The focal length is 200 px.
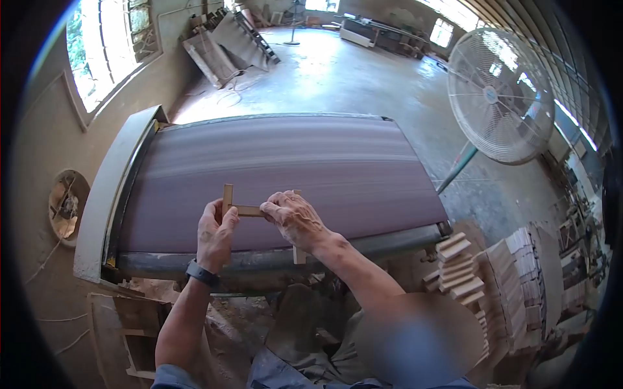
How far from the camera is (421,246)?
47.5 cm

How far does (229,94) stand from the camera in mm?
2228

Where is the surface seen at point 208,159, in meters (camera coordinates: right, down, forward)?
(-0.297, -0.106, 0.488)

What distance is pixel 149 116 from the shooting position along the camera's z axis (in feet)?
1.761

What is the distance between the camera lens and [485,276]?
0.563m

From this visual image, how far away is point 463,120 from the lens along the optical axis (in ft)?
2.207

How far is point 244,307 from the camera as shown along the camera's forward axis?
0.968 m

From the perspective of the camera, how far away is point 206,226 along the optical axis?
0.284 meters

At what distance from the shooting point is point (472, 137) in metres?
0.655

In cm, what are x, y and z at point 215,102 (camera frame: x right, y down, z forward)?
(-126.4, -122.1, 208.9)

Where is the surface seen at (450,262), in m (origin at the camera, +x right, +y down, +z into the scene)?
(0.399, 0.190, 0.467)

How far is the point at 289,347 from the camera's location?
15.69 inches

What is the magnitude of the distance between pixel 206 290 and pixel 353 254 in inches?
9.66
